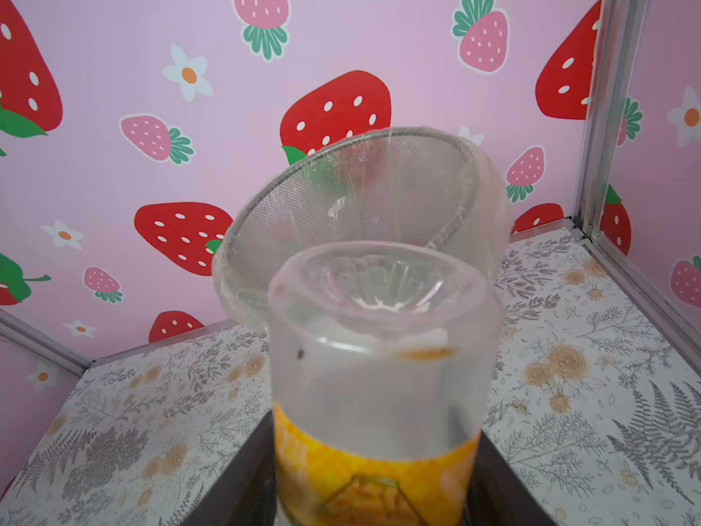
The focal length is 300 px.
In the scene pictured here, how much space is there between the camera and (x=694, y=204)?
0.338 m

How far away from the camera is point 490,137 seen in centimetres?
46.7

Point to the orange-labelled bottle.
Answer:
(380, 366)

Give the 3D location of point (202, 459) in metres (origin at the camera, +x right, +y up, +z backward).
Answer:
(-0.233, -0.289, -0.492)

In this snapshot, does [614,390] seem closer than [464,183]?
No

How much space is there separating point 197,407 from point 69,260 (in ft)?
1.214

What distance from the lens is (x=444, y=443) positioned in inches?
2.49

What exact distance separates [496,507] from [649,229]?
22.02 inches

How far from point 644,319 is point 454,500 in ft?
1.593

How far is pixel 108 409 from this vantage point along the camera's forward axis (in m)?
0.648

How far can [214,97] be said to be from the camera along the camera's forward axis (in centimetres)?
43.5

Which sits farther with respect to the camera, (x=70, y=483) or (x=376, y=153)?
(x=70, y=483)

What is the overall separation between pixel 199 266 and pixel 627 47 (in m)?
0.767

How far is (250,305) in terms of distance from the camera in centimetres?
23.9

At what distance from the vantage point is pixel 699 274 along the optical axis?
35.7cm

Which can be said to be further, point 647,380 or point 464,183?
point 647,380

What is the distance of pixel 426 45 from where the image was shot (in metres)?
0.392

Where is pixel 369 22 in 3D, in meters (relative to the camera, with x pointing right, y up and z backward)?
(0.026, 0.287, -0.378)
